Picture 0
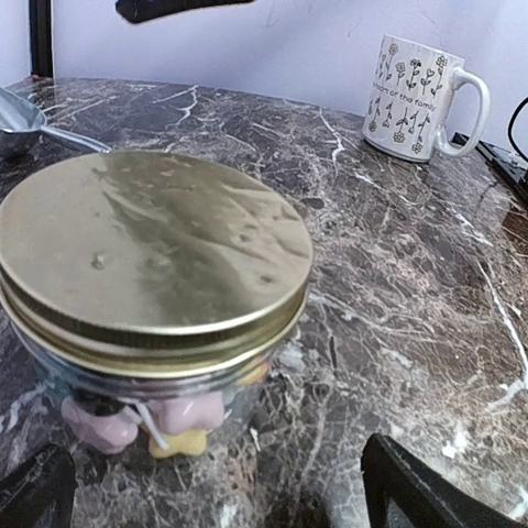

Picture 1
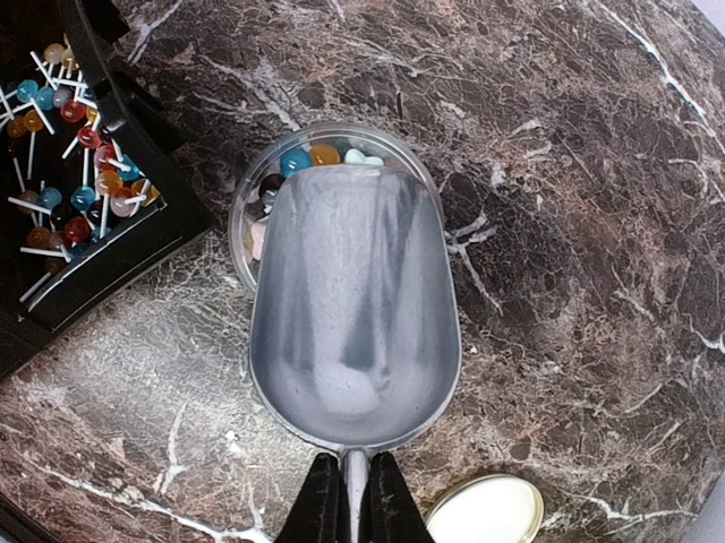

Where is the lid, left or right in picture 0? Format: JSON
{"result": "left"}
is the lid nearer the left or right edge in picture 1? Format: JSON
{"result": "right"}
